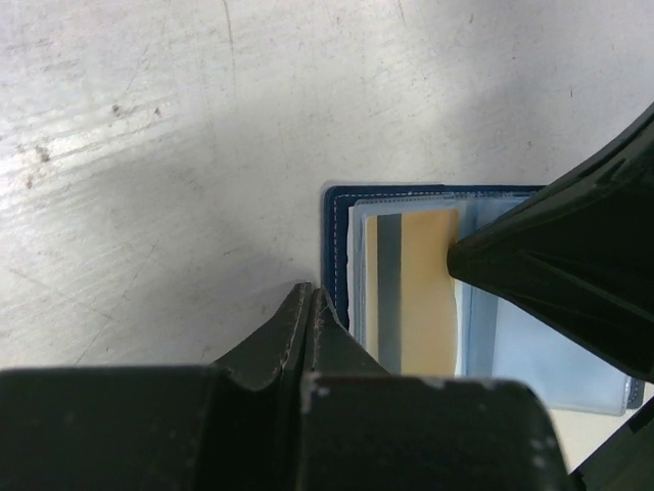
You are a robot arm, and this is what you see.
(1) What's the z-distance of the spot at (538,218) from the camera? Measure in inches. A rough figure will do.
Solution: It's 5 inches away.
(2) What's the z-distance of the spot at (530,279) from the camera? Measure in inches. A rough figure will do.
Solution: It's 6 inches away.
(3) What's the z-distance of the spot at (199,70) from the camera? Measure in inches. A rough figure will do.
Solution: It's 5 inches away.
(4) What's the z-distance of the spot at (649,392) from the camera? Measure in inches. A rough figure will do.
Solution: It's 11 inches away.
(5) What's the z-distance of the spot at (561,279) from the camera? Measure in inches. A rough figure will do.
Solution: It's 5 inches away.
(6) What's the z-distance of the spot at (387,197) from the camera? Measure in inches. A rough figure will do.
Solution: It's 6 inches away.
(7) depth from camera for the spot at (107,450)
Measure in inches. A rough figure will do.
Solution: 1 inch.
